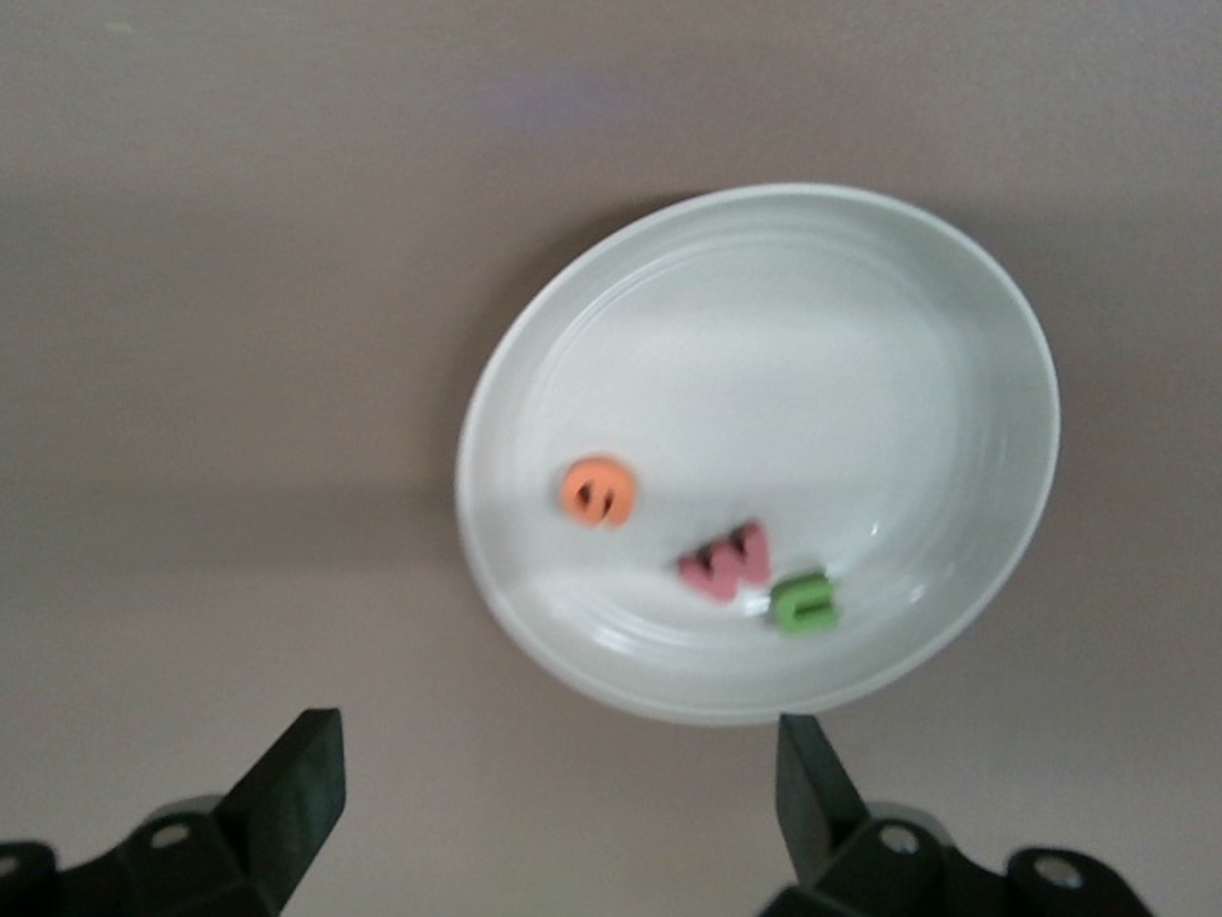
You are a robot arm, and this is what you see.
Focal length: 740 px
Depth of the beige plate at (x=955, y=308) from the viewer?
Approx. 22.9 cm

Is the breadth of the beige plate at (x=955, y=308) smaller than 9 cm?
No

